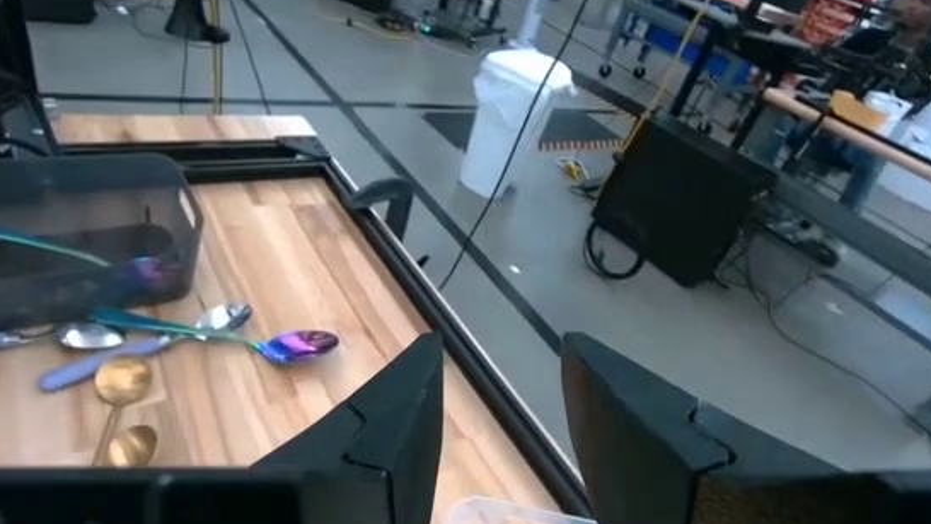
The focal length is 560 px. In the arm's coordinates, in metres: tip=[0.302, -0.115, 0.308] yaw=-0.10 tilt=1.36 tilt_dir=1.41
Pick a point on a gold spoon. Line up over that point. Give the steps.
Gold spoon: at (123, 376)
Going straight down, the gripper lands: below the image
Offset right in the image ~ -0.205 m
Offset up in the image ~ 0.232 m
Image right, in the arm's axes = (cos(yaw), sin(yaw)) = (cos(-0.10), sin(-0.10)) = (0.995, -0.100)
Image up, in the arm's axes = (-sin(yaw), cos(yaw)) = (0.100, 0.995)
Move = offset right * image right + offset up * image up = -0.205 * (0.995, -0.100) + 0.232 * (0.100, 0.995) = (-0.181, 0.251) m
Goal = tip + move = (0.302, -0.115) + (-0.181, 0.251) = (0.121, 0.136) m
Distance to move = sqrt((-0.181)**2 + 0.251**2) = 0.309 m
Lined up already (within 0.02 m)? 0.309 >= 0.02, so no
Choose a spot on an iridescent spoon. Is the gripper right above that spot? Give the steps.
Iridescent spoon: at (294, 347)
Going straight down, the gripper lands: below the image
Offset right in the image ~ -0.085 m
Offset up in the image ~ 0.288 m
Image right, in the arm's axes = (cos(yaw), sin(yaw)) = (cos(-0.10), sin(-0.10)) = (0.995, -0.100)
Image up, in the arm's axes = (-sin(yaw), cos(yaw)) = (0.100, 0.995)
Move = offset right * image right + offset up * image up = -0.085 * (0.995, -0.100) + 0.288 * (0.100, 0.995) = (-0.056, 0.295) m
Goal = tip + move = (0.302, -0.115) + (-0.056, 0.295) = (0.246, 0.180) m
Distance to move = sqrt((-0.056)**2 + 0.295**2) = 0.300 m
Lined up (within 0.02 m)? 0.300 >= 0.02, so no
